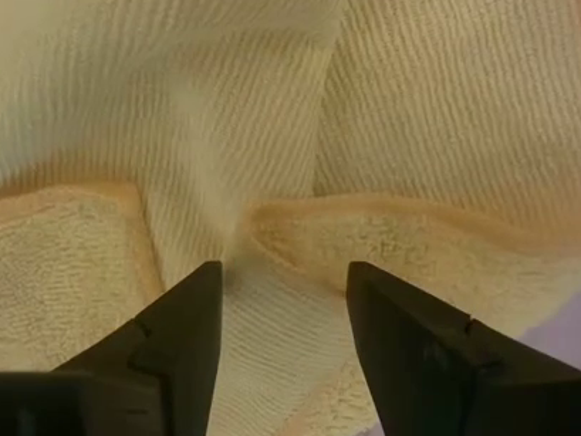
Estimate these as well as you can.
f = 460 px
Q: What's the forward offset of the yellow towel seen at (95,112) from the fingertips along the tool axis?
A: Around 1.4 centimetres forward.
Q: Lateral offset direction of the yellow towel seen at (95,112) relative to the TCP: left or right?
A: Pretty sure it's left.
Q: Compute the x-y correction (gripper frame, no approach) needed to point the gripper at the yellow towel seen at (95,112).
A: Shift 4.6 centimetres left and 3.6 centimetres up.
